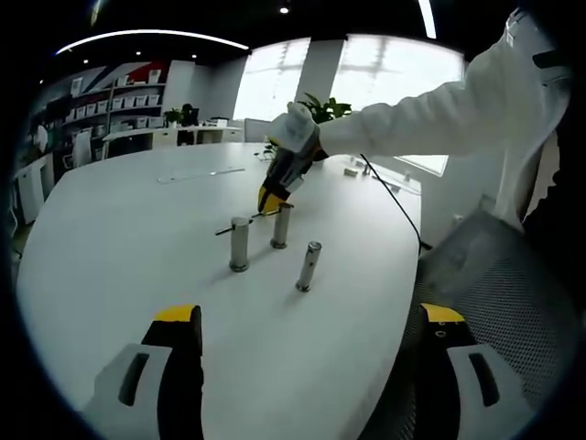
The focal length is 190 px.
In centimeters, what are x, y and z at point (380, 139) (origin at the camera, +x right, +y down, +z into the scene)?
(12.5, -13.9, 28.4)

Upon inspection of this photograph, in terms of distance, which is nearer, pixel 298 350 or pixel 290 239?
pixel 298 350

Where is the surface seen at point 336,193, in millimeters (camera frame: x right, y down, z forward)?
(96, -91, 588)

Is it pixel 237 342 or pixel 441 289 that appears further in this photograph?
pixel 441 289

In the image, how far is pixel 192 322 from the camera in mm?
76

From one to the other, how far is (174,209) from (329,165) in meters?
0.871

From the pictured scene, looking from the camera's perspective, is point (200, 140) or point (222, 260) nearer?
point (222, 260)

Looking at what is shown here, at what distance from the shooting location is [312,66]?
2.342 m

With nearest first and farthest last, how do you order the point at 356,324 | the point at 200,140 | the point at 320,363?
1. the point at 320,363
2. the point at 356,324
3. the point at 200,140

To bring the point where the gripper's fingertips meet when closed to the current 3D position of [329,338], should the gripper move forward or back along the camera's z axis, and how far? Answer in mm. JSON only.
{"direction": "forward", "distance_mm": 51}

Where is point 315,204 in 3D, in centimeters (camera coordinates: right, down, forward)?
(2.4, -4.5, 46.7)

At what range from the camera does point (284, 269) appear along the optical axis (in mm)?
245

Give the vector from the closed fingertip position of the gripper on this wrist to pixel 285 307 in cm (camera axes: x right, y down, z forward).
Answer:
(-2.5, 3.1, 7.6)

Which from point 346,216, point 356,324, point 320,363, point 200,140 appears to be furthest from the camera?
point 200,140

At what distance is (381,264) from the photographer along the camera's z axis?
11.81 inches

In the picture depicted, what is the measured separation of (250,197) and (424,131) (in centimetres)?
37.4

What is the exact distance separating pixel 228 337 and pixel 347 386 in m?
0.115

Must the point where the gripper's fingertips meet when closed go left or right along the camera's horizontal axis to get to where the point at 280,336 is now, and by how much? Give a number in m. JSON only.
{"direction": "left", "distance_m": 0.027}

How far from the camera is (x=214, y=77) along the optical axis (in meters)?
3.826

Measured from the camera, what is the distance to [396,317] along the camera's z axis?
0.660ft

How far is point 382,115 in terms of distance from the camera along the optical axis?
26.5 cm

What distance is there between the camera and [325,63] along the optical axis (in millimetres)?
2220

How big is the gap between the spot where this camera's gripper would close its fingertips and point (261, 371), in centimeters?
7.6

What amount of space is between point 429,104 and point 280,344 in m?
0.378

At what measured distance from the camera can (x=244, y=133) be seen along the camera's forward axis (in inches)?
61.75

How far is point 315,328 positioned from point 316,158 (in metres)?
0.274

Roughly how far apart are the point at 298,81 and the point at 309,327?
3.587 meters
